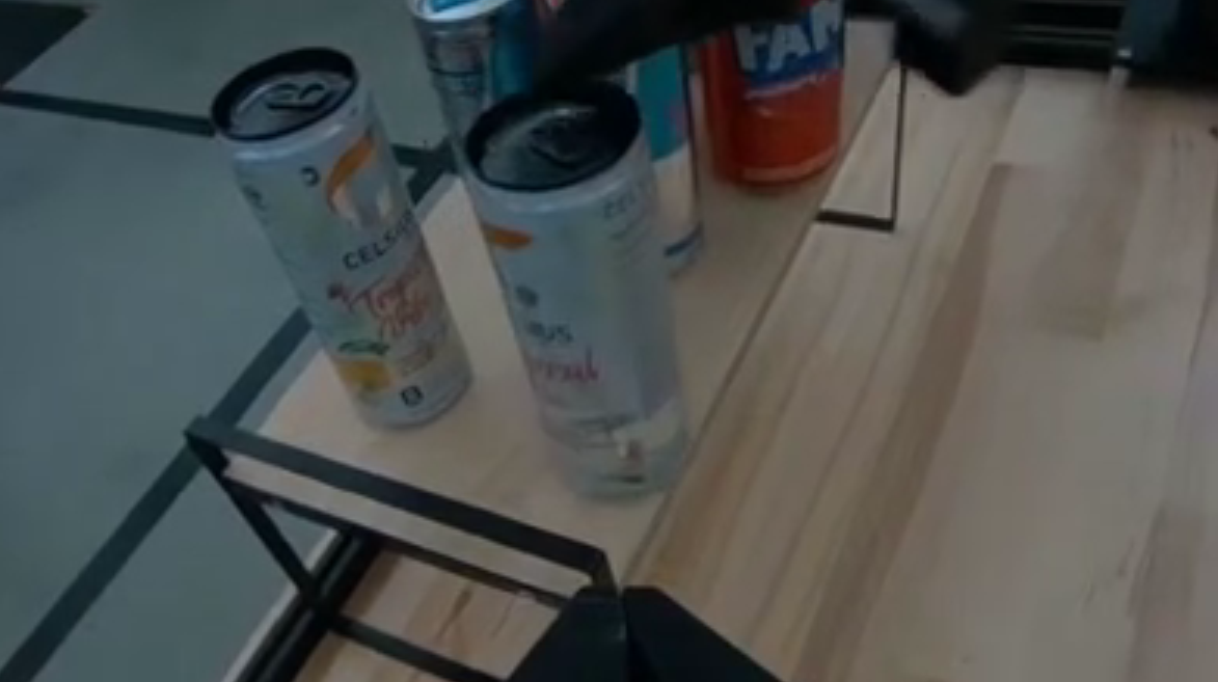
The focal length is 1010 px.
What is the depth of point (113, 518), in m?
1.811
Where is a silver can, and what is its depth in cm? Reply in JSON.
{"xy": [294, 107], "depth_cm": 34.7}
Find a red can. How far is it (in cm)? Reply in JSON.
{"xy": [770, 63], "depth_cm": 44.2}
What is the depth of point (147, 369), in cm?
205.3
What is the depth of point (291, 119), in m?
0.344
